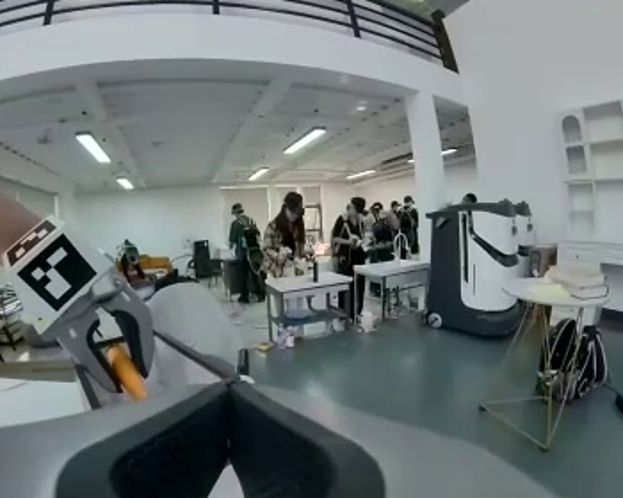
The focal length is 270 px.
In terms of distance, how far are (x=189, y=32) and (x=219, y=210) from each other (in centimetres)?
423.8

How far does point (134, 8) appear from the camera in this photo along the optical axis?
4.972 feet

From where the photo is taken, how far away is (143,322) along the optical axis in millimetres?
255

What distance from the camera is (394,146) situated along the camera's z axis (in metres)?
5.46

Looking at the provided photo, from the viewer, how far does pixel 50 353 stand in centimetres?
198.1

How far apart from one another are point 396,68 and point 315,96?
1023 mm

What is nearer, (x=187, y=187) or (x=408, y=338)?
(x=408, y=338)

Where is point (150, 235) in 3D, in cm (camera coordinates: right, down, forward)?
(-339.6, -29.5, 501.9)

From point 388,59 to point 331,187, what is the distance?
10.568ft

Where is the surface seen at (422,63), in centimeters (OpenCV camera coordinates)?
(136.6, -206.0, 275.6)

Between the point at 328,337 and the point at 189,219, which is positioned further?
the point at 189,219

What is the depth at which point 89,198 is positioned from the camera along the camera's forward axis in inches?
169.72

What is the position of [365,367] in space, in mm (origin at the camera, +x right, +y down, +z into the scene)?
(399, 807, 1825)

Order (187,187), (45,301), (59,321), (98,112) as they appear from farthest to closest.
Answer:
(187,187), (98,112), (59,321), (45,301)

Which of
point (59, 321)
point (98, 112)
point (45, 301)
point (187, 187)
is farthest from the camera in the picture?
point (187, 187)

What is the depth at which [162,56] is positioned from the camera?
1.55m

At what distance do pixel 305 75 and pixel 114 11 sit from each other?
5.989ft

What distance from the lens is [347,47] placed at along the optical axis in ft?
7.48

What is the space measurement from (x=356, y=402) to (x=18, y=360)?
11.056 feet

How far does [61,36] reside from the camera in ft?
3.71

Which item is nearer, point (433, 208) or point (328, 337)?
point (328, 337)

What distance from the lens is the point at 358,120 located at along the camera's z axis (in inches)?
160.35

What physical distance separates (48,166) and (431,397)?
633.6 cm
